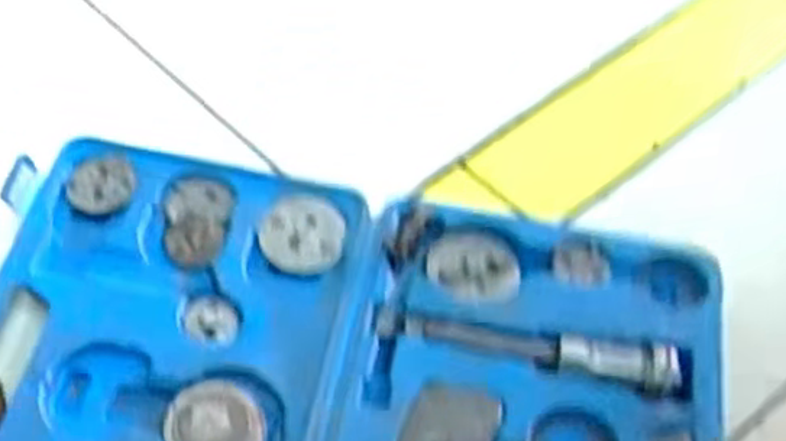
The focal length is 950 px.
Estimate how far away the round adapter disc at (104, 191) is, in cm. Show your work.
Endpoints: (64, 187), (135, 187)
Actual size ≈ 4.3 cm
Size in the image = 135 - 64 = 71 px
Distance from the camera = focal length * actual size / size in the image = 950 * 4.3 / 71 = 57.5 cm
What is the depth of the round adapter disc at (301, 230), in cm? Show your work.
Endpoints: (256, 234), (347, 234)
Actual size ≈ 5.4 cm
Size in the image = 347 - 256 = 91 px
Distance from the camera = focal length * actual size / size in the image = 950 * 5.4 / 91 = 56.4 cm
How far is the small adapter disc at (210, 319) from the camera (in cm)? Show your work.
Endpoints: (182, 319), (239, 319)
Actual size ≈ 3.3 cm
Size in the image = 239 - 182 = 57 px
Distance from the camera = focal length * actual size / size in the image = 950 * 3.3 / 57 = 55.0 cm
